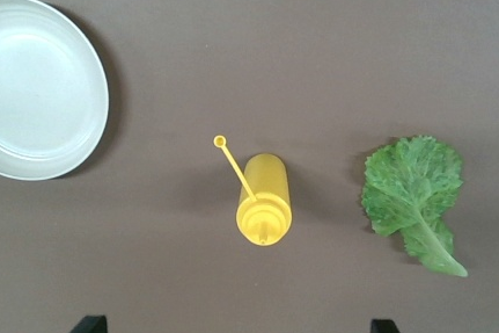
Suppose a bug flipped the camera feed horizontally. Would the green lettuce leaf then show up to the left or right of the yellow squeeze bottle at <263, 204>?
left

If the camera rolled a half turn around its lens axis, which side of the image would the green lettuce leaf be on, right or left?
left

